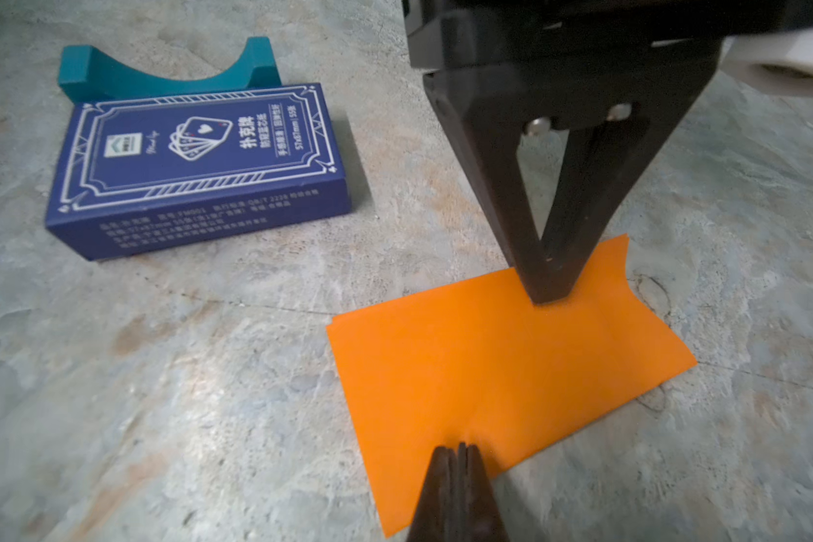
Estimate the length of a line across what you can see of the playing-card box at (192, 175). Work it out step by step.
True size ≈ 5.8 cm
Endpoints: (181, 95), (201, 239)
Apparent size = √((201 - 181)² + (239 - 95)²) = 145 px
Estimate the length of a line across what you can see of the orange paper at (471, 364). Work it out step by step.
True size ≈ 11.8 cm
Endpoints: (355, 430), (626, 279)
Apparent size = √((626 - 355)² + (430 - 279)²) = 310 px
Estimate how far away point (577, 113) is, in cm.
7.7
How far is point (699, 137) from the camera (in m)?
0.201
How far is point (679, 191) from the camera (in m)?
0.174
